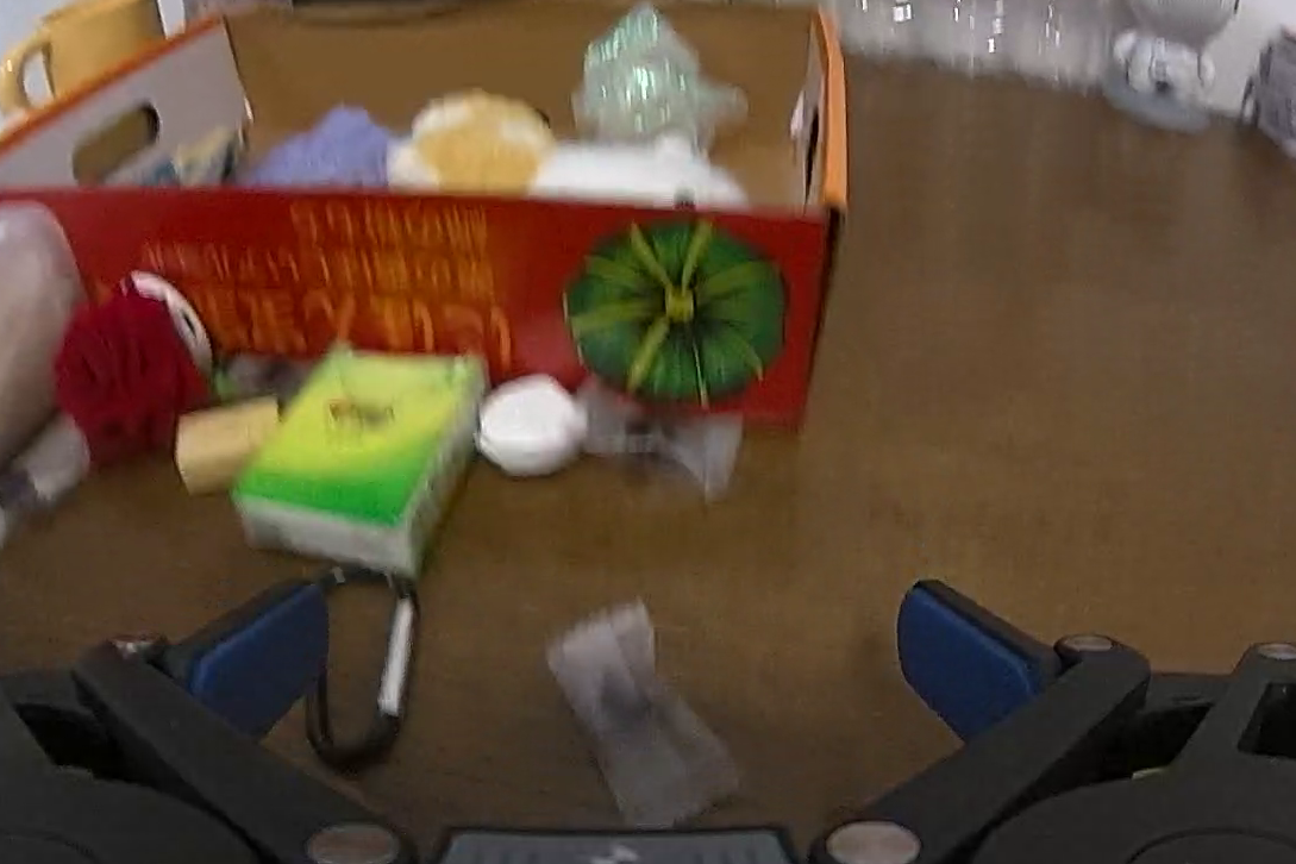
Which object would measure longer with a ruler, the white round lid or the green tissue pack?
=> The green tissue pack
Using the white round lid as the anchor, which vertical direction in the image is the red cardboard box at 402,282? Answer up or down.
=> Up
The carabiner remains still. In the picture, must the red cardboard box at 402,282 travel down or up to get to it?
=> Down
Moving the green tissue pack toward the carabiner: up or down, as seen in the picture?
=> Down
